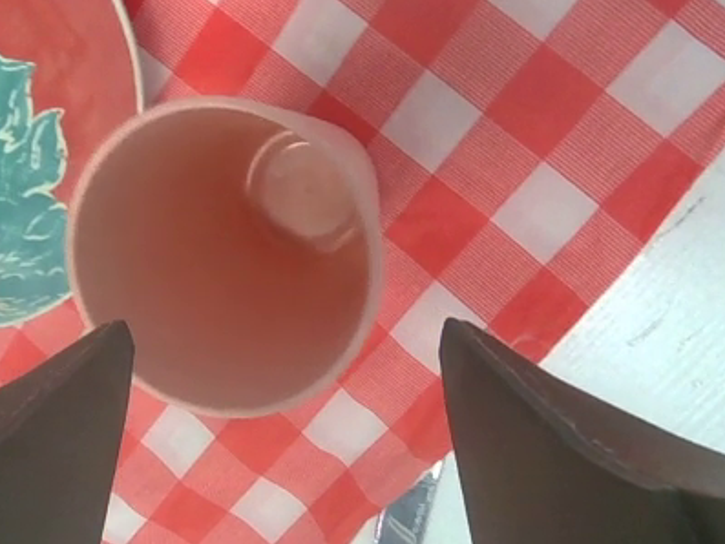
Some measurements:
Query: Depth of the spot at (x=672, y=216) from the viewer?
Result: Maybe 28.3 cm.
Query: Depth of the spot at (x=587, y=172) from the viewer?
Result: Maybe 28.3 cm.
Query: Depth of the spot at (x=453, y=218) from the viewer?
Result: Maybe 29.9 cm.
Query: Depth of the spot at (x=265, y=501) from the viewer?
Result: Maybe 34.6 cm.
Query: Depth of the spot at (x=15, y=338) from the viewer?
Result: Maybe 35.2 cm.
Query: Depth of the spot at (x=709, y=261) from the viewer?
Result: Maybe 28.7 cm.
